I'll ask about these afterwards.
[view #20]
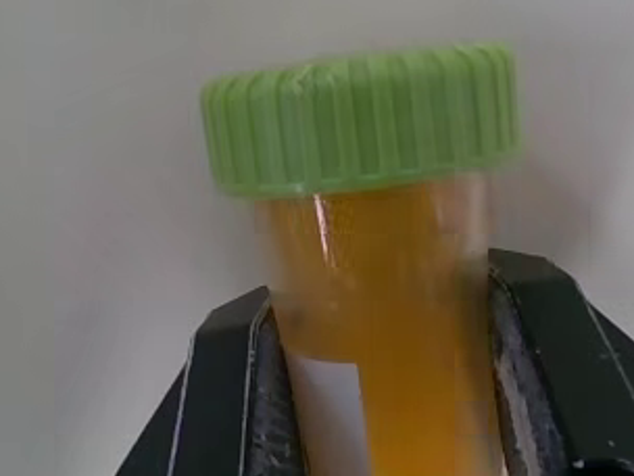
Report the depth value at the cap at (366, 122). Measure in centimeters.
It's 7.7 cm away.
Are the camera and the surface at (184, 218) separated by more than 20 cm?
no
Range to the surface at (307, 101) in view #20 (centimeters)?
7.7 cm from the camera.
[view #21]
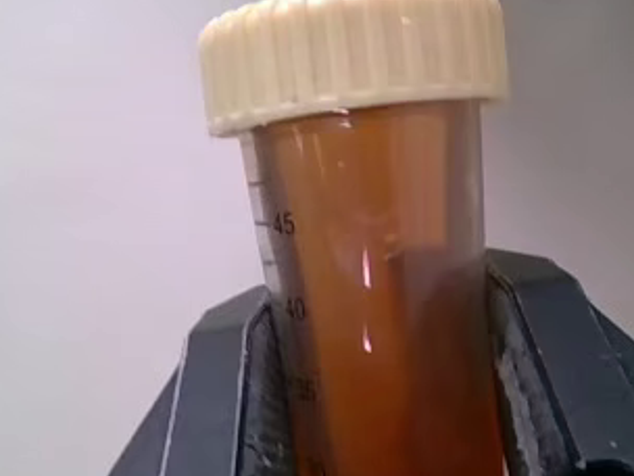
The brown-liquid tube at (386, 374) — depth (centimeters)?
The brown-liquid tube at (386, 374) sits about 8.1 cm away.
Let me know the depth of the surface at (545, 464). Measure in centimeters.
Roughly 6.7 cm.
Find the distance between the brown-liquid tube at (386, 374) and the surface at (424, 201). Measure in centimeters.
Looks like 1.7 cm.
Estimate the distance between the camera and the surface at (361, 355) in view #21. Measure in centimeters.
Looks like 8.1 cm.
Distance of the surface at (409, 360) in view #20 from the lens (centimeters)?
Its depth is about 8.4 cm.
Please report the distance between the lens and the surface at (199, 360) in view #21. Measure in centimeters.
About 8.0 cm.
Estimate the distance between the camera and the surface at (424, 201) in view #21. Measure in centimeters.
It's roughly 8.0 cm from the lens.
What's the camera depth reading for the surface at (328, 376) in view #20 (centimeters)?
Somewhere near 8.6 cm.
